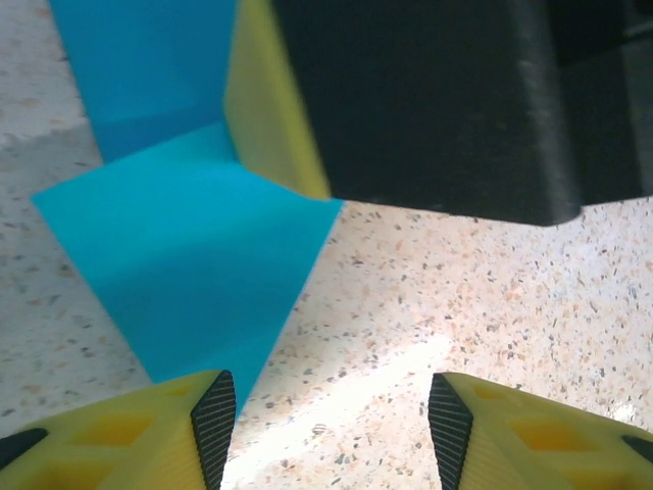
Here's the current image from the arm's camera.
Of the two, the surface at (641, 225) and the speckled table seen at (459, 296), the farther is the surface at (641, 225).
For the surface at (395, 466) versus the surface at (297, 241), the deeper object is the surface at (395, 466).
In this image, the depth of the surface at (232, 164) is roughly 96 mm.
The surface at (249, 243) has a depth from the camera of 106 mm.
